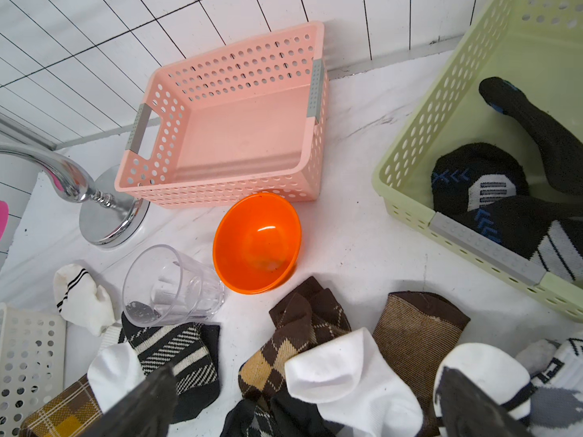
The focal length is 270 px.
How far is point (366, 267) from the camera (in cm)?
31.0
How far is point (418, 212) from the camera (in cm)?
22.5
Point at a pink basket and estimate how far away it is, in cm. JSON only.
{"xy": [232, 99], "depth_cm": 47.4}
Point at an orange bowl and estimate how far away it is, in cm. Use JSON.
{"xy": [257, 245], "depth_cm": 34.6}
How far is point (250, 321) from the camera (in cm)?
33.8
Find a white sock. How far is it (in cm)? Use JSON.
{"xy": [342, 377], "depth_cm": 23.5}
